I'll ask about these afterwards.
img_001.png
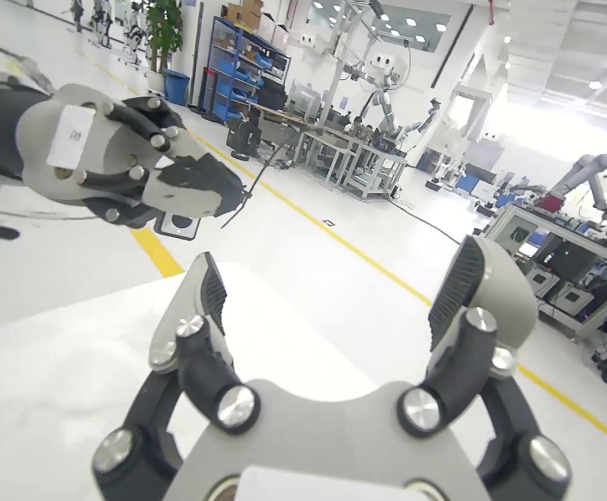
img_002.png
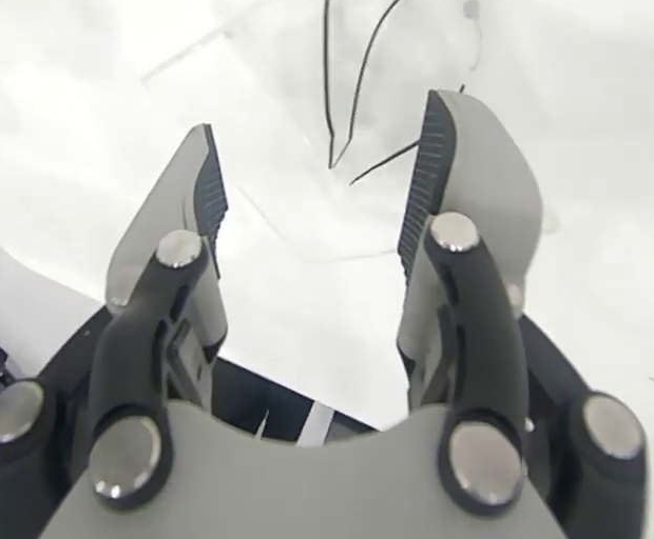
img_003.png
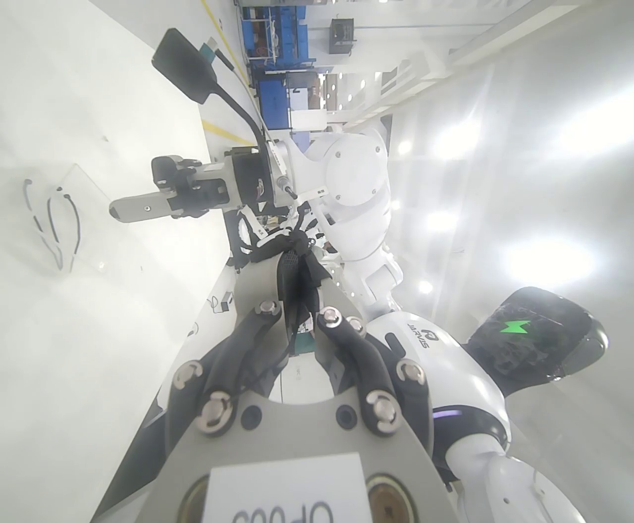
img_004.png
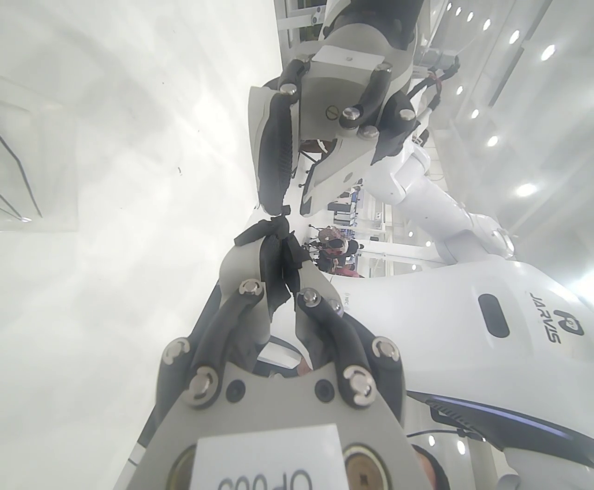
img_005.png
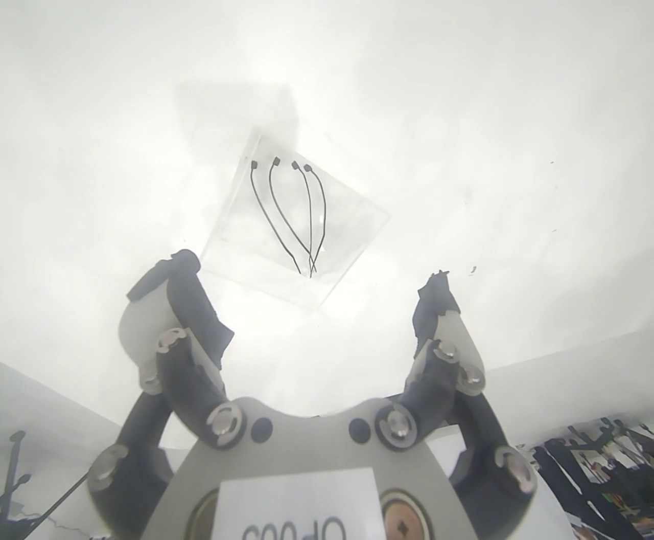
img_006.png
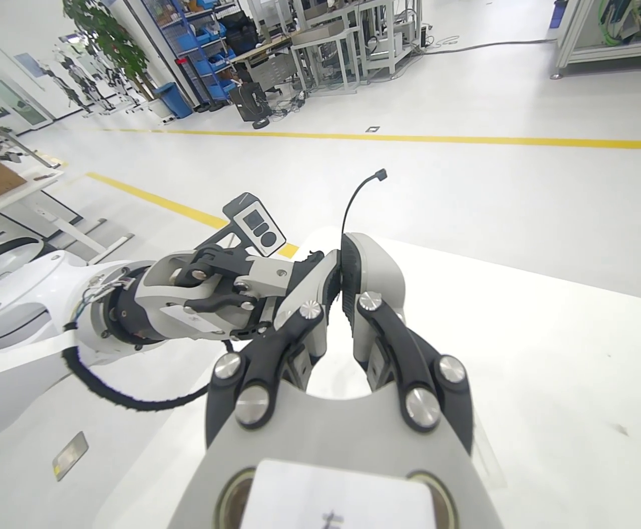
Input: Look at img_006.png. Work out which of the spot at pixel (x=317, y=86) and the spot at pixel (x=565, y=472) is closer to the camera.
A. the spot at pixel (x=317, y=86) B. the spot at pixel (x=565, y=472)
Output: B.
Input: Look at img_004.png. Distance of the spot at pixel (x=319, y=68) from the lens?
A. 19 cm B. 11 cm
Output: B.
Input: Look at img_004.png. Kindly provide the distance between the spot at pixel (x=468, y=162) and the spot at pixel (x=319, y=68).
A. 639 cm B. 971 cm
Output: A.
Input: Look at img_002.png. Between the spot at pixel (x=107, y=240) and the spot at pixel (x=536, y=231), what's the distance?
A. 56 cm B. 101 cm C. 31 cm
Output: C.
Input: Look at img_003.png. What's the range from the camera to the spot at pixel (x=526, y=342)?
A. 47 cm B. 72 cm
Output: A.
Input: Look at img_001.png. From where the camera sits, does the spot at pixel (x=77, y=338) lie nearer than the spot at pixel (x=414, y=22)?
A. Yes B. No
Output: A.
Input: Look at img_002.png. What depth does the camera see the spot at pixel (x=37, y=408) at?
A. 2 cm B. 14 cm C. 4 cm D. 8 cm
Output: D.
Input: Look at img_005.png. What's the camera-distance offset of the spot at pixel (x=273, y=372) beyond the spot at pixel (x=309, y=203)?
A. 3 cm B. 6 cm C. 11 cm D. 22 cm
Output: C.
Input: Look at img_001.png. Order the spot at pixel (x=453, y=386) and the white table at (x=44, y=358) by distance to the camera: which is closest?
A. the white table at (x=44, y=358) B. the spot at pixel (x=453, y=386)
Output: B.
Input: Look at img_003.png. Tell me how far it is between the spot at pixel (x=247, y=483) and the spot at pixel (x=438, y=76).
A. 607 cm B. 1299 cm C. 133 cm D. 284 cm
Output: A.
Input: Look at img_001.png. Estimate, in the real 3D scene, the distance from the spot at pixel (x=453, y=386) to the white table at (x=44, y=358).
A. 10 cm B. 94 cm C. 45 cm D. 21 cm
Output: C.
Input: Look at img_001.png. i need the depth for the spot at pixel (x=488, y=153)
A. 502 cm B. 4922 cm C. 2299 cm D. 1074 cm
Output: A.
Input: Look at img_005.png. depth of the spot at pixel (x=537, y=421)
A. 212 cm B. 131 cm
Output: A.
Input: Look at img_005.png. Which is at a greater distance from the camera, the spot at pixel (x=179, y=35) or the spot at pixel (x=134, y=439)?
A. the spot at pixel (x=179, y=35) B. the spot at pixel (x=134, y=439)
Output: A.
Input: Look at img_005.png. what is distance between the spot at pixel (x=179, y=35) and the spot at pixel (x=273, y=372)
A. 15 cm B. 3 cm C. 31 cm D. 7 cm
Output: C.
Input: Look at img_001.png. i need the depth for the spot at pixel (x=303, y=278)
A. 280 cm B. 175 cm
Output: B.
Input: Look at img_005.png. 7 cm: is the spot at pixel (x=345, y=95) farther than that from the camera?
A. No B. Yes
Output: B.
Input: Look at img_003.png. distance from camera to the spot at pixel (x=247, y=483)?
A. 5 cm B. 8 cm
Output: A.
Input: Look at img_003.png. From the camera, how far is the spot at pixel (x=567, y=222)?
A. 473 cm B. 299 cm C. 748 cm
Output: B.
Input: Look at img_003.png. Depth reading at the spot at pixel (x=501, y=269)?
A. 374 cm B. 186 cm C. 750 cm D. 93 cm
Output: A.
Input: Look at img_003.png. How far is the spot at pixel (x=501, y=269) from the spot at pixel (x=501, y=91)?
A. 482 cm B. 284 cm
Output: B.
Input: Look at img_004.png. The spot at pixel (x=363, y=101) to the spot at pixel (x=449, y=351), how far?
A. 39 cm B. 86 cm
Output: A.
